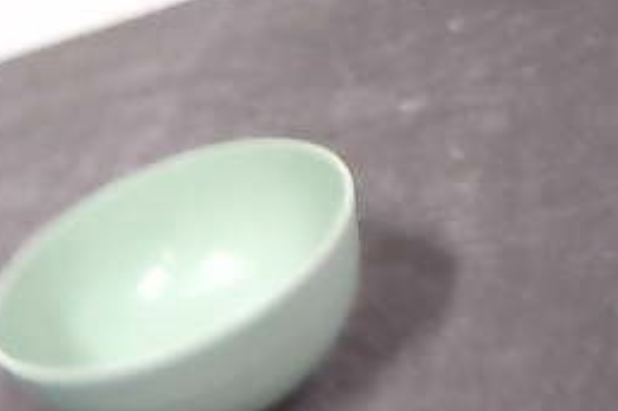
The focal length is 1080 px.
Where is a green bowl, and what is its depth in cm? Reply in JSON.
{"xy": [176, 301], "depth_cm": 43.3}
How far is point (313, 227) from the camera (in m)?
0.387
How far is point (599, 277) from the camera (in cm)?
35.6
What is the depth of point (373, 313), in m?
0.391
